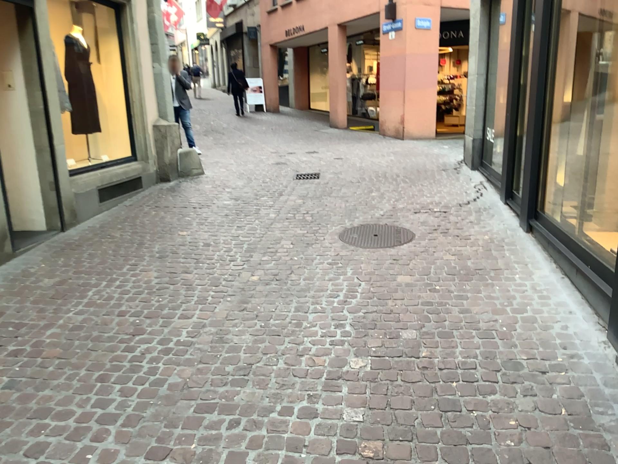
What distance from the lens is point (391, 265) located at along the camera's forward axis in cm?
401

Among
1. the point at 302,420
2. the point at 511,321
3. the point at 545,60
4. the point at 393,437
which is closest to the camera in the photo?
the point at 393,437

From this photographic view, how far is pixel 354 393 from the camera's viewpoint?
2.48 meters

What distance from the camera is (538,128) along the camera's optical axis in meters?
4.33

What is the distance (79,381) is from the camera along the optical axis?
2.67 meters

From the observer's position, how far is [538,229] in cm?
437

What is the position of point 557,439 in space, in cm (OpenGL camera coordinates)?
(104, -85, -209)

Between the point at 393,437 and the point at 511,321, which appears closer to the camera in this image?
the point at 393,437

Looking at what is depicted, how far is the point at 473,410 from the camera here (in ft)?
7.51

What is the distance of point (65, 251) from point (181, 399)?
2667 millimetres

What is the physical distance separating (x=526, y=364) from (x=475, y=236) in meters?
2.08

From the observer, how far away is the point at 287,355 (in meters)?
2.85

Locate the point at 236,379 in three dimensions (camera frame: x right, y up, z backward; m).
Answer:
(-0.35, -0.76, -2.65)

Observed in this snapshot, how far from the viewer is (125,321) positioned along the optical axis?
131 inches

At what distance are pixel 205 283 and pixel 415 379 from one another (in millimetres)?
1898

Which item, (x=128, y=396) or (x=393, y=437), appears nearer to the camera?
(x=393, y=437)

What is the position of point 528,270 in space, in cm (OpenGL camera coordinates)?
(164, -28, -372)

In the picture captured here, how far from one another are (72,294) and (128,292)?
400 mm

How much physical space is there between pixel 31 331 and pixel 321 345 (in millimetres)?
1839

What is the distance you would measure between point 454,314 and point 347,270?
1028mm

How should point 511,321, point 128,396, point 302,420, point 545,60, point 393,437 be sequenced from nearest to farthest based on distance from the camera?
point 393,437 → point 302,420 → point 128,396 → point 511,321 → point 545,60

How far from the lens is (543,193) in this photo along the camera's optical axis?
14.2 feet

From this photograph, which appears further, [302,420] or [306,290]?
[306,290]
